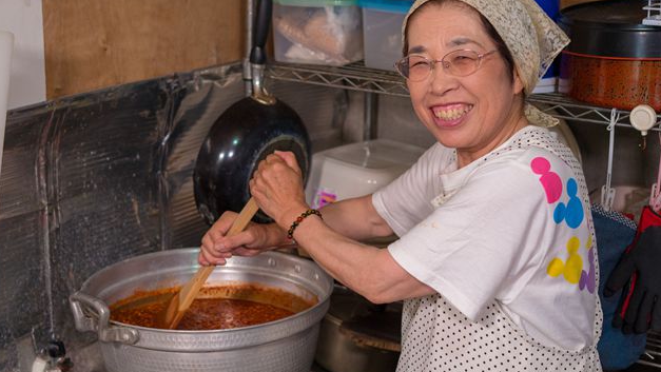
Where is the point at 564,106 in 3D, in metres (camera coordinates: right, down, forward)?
(0.45, -0.15, 1.83)

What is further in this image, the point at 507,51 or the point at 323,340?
the point at 323,340

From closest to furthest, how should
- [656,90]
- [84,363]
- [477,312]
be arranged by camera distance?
[477,312]
[656,90]
[84,363]

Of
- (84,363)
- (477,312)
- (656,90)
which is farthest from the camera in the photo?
(84,363)

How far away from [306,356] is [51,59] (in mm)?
729

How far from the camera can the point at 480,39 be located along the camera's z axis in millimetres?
1340

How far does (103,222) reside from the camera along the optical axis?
1990 mm

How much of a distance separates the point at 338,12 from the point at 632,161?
0.74 m

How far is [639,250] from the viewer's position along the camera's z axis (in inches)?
67.4

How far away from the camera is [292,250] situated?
2270 millimetres

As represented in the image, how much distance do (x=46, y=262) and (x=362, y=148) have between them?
0.84m

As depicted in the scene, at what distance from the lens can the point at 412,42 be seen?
1.40 metres

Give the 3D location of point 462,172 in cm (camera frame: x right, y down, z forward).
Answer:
(20, -2, 148)

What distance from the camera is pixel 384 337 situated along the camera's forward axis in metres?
1.93

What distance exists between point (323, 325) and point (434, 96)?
0.81 metres

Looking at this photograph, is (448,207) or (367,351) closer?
(448,207)

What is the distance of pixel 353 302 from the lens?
2.11m

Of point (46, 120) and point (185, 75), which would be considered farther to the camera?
point (185, 75)

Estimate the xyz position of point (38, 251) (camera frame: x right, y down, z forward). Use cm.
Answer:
(-57, 13, 184)

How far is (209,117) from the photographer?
2.21 meters

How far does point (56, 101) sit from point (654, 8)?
42.8 inches

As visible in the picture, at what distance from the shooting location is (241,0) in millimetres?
2259

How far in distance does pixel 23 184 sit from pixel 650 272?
116 cm
